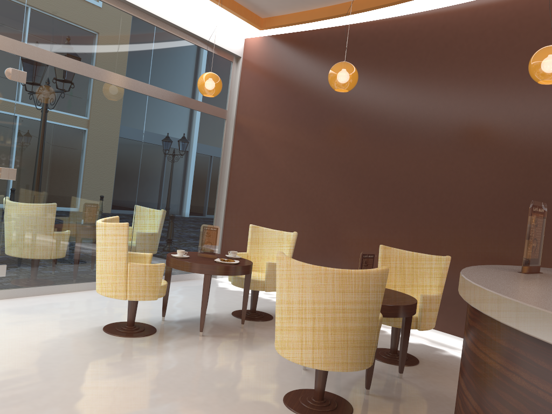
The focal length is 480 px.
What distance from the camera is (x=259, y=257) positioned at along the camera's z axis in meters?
5.76

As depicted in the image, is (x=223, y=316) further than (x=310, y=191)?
No

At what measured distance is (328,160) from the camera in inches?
256

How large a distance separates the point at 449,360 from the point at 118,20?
17.3 ft

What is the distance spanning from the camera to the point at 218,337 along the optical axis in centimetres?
449

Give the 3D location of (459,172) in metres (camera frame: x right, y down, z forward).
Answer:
(2.03, -0.39, 5.29)

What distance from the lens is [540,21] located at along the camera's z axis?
475cm

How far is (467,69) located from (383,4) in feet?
4.46

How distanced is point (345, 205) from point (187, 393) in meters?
3.68

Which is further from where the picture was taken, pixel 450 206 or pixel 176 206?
pixel 176 206

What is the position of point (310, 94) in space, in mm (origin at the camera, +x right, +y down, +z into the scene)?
(483, -1593, 6743)

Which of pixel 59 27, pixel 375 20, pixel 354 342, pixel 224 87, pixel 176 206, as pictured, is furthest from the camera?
pixel 224 87

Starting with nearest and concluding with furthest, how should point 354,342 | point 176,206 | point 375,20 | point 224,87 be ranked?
point 354,342 < point 375,20 < point 176,206 < point 224,87

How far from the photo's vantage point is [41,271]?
527 centimetres

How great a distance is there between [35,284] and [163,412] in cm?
308

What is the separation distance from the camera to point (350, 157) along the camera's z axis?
629cm

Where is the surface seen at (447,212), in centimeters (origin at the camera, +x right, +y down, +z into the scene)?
(192, 6, 537)

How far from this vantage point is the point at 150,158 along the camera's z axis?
6.33 meters

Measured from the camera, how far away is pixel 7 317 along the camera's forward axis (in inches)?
172

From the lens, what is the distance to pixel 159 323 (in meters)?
4.75

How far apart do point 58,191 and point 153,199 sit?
4.45 ft

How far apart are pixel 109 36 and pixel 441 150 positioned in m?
4.10

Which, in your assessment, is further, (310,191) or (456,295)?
(310,191)
